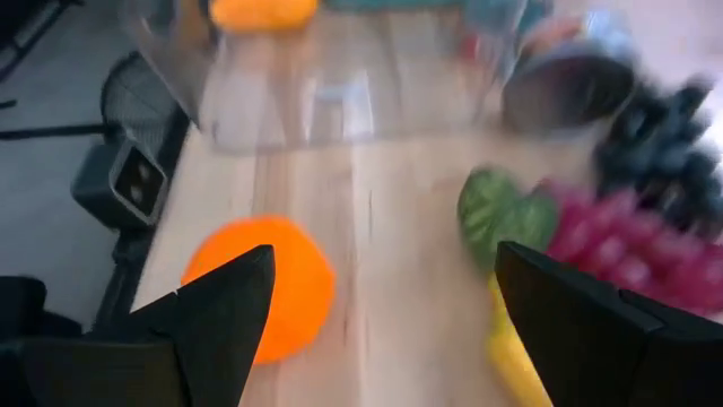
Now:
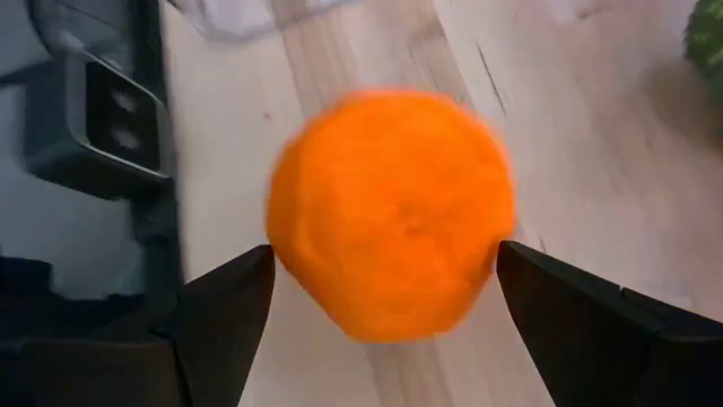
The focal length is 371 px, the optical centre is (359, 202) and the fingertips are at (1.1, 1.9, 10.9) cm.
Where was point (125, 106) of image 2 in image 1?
[144, 176]
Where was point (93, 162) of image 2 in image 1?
[113, 202]
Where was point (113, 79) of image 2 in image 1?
[143, 160]
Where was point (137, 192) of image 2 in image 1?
[127, 228]
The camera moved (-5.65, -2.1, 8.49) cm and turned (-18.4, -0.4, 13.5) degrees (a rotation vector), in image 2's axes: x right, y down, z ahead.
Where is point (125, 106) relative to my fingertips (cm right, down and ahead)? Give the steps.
Same point in image 1: (144, 176)
Lens distortion: small
Without the rotation = (144, 176) rotated by (18.4, 0.4, -13.5) degrees = (121, 106)
Shift in x = 121 - 125 = -4 px, too small to triangulate
Depth by eye ≈ 15.2 cm
Right of the camera = (x - centre x) * depth / focal length = (125 - 359) * 15.2 / 371 = -9.6 cm
Down from the camera = (y - centre y) * depth / focal length = (106 - 202) * 15.2 / 371 = -3.9 cm
From the fingertips = (right, down, depth) - fingertips = (-9.6, -3.9, 15.2) - (1.1, 1.9, 10.9) = (-10.7, -5.8, 4.3) cm
Between the fingers? no
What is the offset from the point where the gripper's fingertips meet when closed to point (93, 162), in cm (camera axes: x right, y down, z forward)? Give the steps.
Same point in image 1: (113, 202)
Lens distortion: small, but there's too little parallax to triangulate reliably
Depth by eye ≈ 13.4 cm
Right of the camera = (x - centre x) * depth / focal length = (93 - 359) * 13.4 / 371 = -9.6 cm
Down from the camera = (y - centre y) * depth / focal length = (162 - 202) * 13.4 / 371 = -1.4 cm
From the fingertips = (right, down, depth) - fingertips = (-9.6, -1.4, 13.4) - (1.1, 1.9, 10.9) = (-10.7, -3.3, 2.5) cm
Between the fingers? no
